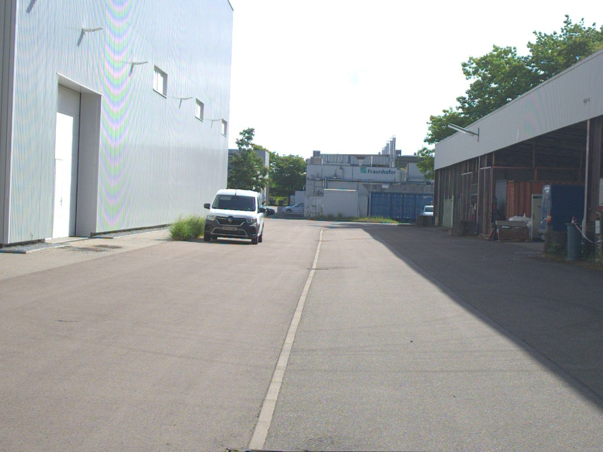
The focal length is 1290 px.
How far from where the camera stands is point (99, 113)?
3992 cm

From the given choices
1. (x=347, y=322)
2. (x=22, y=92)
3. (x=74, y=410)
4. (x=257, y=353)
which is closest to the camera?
(x=74, y=410)

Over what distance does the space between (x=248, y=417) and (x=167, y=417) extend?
618 mm

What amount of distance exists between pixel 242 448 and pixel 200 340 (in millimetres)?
5509

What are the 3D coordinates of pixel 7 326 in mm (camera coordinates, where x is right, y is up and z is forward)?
(-3060, -1044, 13476)

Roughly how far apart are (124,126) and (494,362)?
31.2 m

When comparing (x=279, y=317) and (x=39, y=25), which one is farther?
(x=39, y=25)

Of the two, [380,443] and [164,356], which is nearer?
[380,443]

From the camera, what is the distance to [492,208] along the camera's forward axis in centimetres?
6230

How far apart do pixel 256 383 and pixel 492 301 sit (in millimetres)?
9971

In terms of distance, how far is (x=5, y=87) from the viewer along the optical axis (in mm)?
28938

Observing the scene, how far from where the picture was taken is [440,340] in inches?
558

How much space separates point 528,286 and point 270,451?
16341 millimetres

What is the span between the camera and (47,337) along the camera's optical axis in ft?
42.3

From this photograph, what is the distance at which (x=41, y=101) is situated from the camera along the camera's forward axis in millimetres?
30609

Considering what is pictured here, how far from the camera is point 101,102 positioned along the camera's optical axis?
39.9 m

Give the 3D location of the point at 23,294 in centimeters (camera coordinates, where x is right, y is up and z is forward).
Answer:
(-370, -91, 1727)

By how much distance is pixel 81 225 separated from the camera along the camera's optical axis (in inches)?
1553

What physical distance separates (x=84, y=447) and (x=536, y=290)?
16.0m

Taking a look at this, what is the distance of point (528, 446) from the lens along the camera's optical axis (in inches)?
315

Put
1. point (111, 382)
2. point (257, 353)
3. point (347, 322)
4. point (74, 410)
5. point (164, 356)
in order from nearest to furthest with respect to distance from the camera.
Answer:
point (74, 410), point (111, 382), point (164, 356), point (257, 353), point (347, 322)

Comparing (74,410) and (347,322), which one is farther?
(347,322)

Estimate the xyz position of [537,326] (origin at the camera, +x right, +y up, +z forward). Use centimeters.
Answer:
(293, -124, 1598)
